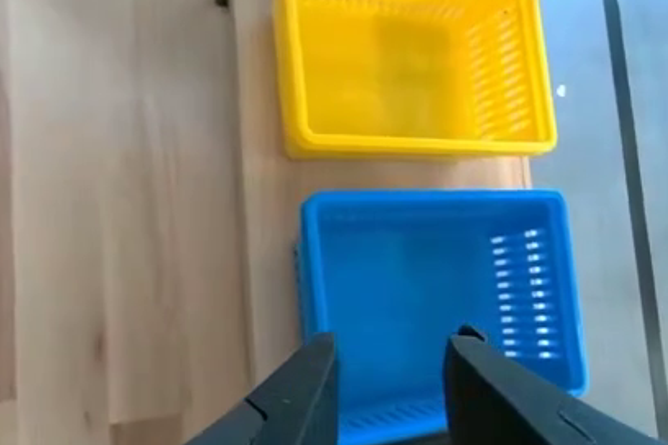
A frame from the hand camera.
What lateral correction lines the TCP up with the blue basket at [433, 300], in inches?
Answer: Right 1.9 inches
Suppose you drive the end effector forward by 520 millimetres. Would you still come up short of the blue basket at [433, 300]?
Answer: No
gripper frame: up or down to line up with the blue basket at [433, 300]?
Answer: Down
